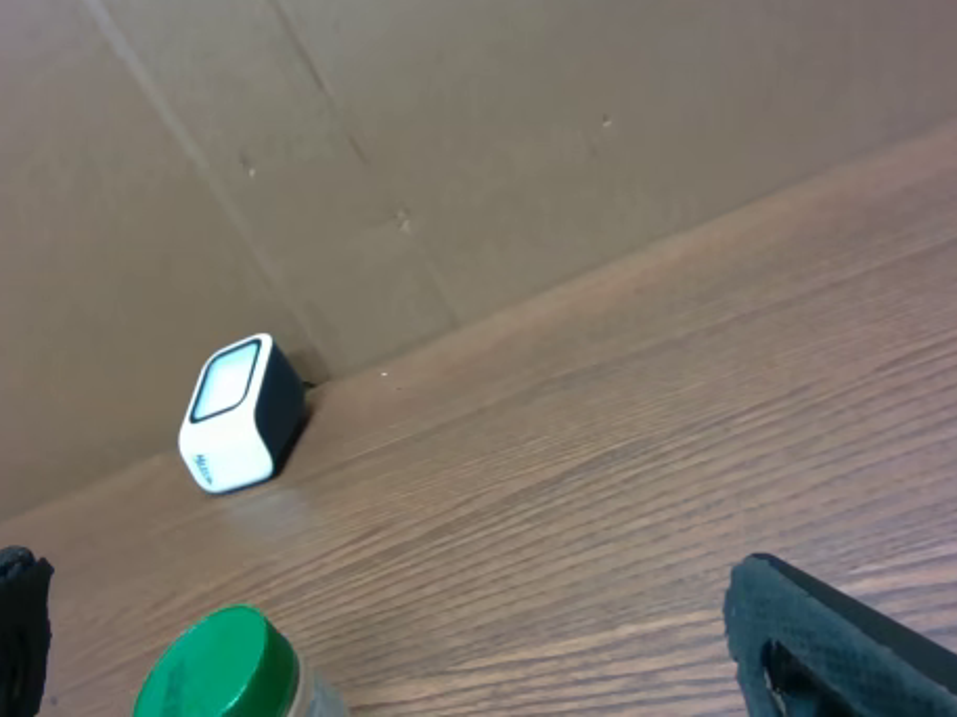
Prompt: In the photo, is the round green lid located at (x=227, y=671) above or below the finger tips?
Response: below

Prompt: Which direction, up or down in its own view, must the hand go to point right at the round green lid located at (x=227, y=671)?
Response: down

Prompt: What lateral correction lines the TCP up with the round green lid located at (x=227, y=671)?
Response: 7.2 centimeters left

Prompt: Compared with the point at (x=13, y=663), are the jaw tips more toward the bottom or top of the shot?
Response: top

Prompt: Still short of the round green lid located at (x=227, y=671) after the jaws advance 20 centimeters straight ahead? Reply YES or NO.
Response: NO

